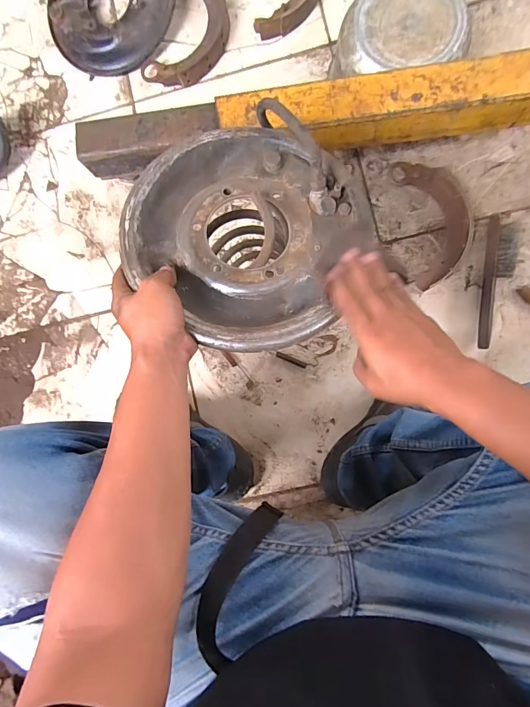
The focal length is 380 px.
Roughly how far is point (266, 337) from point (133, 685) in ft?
0.898

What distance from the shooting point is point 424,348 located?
335 millimetres

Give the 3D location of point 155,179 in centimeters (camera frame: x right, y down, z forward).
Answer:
(-12.2, -19.5, 42.7)

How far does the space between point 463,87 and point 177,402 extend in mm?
581

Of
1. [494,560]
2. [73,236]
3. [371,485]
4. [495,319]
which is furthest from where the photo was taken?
[73,236]

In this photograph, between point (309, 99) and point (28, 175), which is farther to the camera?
point (28, 175)

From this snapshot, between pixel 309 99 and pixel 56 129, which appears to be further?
pixel 56 129

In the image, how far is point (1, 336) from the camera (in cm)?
77.4

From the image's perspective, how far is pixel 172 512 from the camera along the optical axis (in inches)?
11.25

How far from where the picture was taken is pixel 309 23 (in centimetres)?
72.0

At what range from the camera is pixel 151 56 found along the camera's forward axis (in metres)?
0.735

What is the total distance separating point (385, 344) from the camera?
1.137ft

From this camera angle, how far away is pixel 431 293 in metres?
0.676

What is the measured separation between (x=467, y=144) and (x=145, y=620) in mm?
827

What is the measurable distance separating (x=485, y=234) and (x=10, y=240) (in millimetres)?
912

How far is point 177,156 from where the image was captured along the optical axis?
0.435 m

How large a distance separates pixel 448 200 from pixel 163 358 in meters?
0.587

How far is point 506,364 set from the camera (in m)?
0.663

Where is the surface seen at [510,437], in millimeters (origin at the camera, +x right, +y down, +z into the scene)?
(185, 63, 287)

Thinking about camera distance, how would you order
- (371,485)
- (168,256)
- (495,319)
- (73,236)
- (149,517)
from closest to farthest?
(149,517), (168,256), (371,485), (495,319), (73,236)

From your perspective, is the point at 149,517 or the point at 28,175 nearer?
the point at 149,517

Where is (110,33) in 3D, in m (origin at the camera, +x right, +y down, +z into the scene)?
(-0.297, -0.614, 0.730)

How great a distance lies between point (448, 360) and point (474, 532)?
14.6 centimetres
